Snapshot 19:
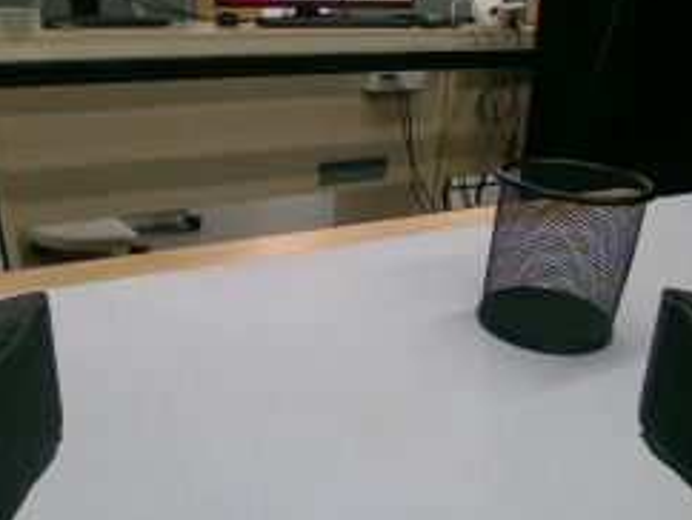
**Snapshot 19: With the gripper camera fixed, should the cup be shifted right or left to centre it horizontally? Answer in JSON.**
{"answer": "left"}

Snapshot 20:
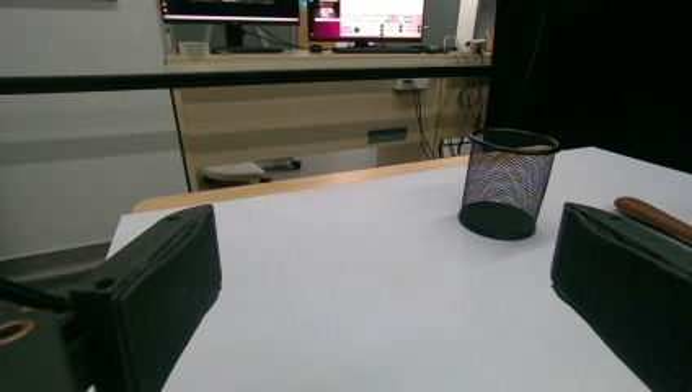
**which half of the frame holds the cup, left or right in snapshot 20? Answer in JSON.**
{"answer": "right"}

